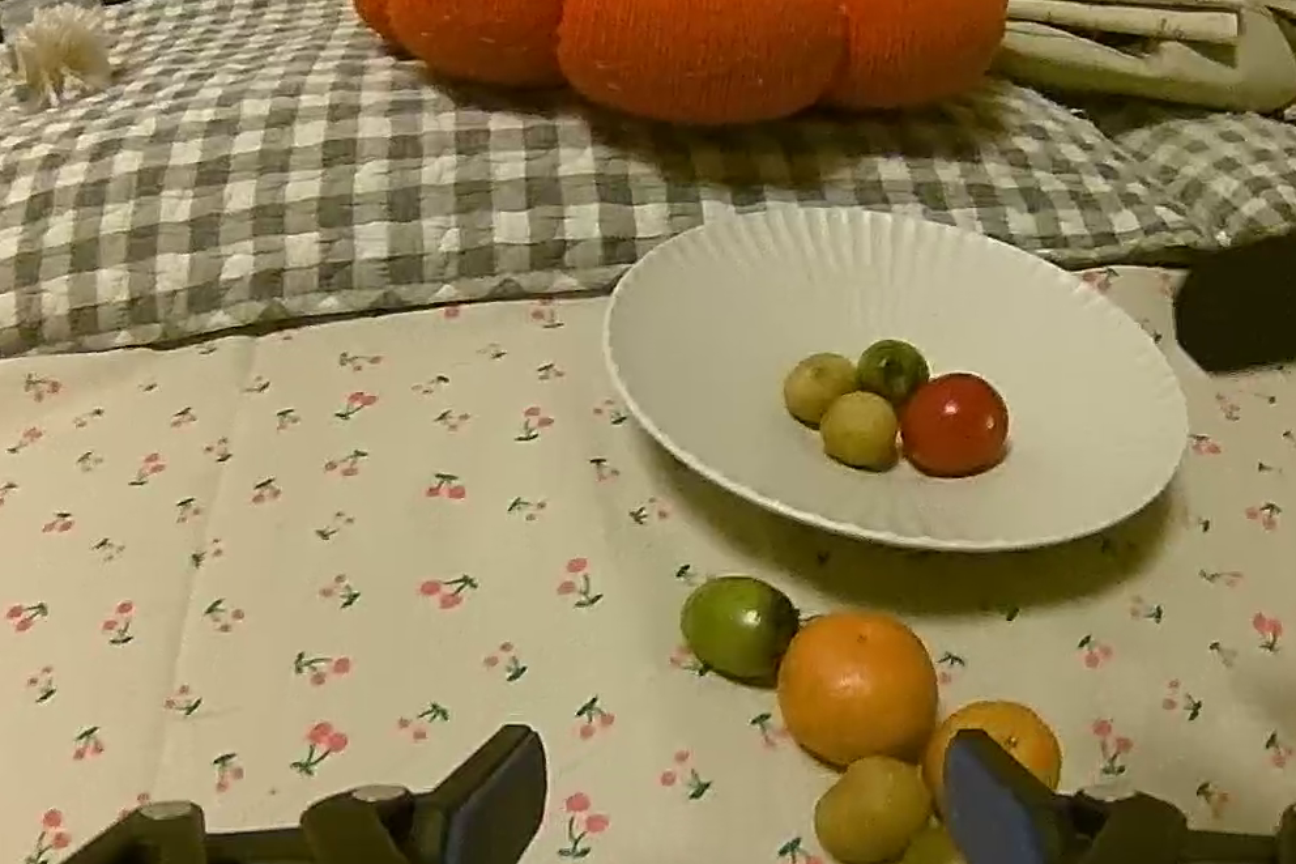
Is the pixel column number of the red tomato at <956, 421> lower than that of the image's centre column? no
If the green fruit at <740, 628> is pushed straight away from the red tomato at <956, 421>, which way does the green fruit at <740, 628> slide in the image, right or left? left
